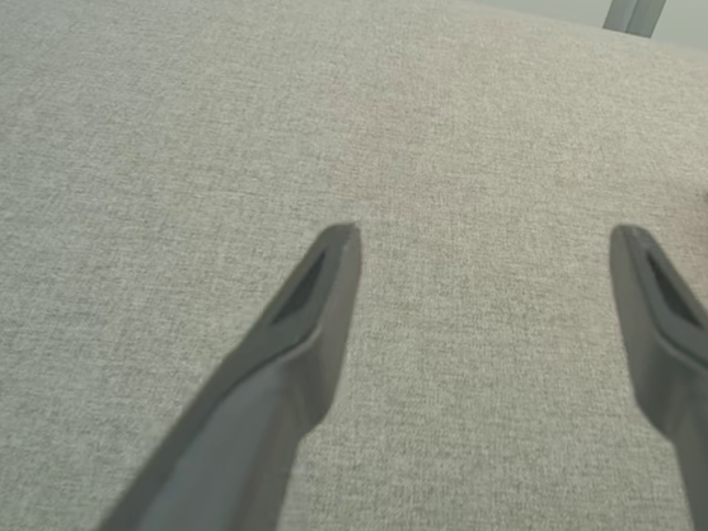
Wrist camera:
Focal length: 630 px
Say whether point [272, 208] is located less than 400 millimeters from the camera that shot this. Yes
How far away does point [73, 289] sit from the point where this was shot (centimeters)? ~20.8 centimeters
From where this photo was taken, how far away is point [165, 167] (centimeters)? ~24.7 centimeters
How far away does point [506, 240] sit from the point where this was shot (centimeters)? ~23.7 centimeters
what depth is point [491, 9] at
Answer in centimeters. ~39.7 centimeters
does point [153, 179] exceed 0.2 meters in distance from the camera Yes
